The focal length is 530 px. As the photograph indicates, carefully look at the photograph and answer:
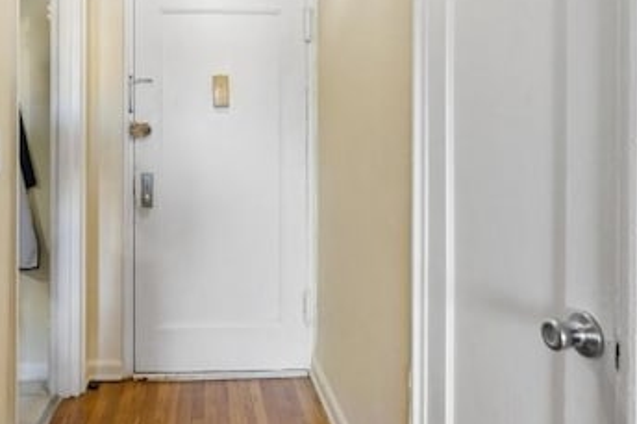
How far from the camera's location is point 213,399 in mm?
2468

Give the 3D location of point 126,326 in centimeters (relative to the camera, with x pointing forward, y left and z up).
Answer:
(253, 95, -56)

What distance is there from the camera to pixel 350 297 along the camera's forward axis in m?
2.09

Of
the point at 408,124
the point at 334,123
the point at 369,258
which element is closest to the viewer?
the point at 408,124

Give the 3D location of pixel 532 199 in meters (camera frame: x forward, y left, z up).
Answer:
(0.98, -0.35, 0.03)

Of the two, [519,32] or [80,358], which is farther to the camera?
[80,358]

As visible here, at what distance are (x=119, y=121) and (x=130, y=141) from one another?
0.37ft

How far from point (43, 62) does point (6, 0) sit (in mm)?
1016

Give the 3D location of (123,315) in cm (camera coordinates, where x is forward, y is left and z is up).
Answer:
(253, 97, -51)

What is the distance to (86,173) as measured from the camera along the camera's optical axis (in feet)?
7.66

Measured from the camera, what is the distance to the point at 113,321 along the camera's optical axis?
2.53m

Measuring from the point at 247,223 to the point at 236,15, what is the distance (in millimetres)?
1020

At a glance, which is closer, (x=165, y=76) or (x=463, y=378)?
(x=463, y=378)

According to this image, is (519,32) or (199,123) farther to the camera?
(199,123)

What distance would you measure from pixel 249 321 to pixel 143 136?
1.05 metres

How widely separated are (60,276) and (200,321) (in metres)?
0.71

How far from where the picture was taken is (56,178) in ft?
7.32

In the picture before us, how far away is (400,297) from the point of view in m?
1.58

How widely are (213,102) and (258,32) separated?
1.35 feet

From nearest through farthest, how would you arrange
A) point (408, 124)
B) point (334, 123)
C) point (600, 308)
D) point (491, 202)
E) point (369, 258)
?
point (600, 308)
point (491, 202)
point (408, 124)
point (369, 258)
point (334, 123)

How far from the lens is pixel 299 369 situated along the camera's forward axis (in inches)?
109

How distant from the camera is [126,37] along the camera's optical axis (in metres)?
2.33

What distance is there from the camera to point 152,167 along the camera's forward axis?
8.07 feet
